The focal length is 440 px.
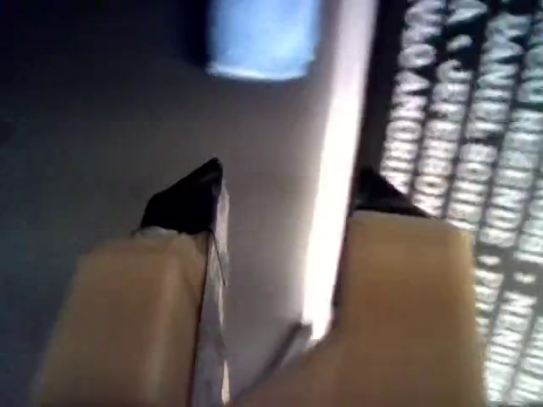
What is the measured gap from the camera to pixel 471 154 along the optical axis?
0.501 metres

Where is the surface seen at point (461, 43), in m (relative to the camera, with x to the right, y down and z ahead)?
(0.200, -0.195, 0.473)

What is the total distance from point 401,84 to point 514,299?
29.4 centimetres

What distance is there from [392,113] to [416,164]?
2.71 inches

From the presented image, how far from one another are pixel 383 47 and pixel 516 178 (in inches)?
8.42

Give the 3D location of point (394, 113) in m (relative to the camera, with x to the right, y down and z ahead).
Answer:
(0.139, -0.129, 0.521)

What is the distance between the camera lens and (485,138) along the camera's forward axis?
0.490 metres

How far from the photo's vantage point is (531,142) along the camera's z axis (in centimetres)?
47.3

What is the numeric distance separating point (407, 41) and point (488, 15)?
0.280 ft

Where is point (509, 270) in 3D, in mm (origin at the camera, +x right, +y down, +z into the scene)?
(277, 59, 518)

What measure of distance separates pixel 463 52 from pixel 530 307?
31.0 cm

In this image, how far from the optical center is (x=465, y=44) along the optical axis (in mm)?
472

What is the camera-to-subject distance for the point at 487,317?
1.784 ft

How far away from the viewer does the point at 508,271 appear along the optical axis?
51.9 cm

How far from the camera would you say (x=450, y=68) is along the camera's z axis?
19.05 inches

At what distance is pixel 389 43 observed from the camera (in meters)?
0.500

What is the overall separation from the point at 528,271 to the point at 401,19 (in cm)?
32.9

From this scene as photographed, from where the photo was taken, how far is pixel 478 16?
46.0 cm
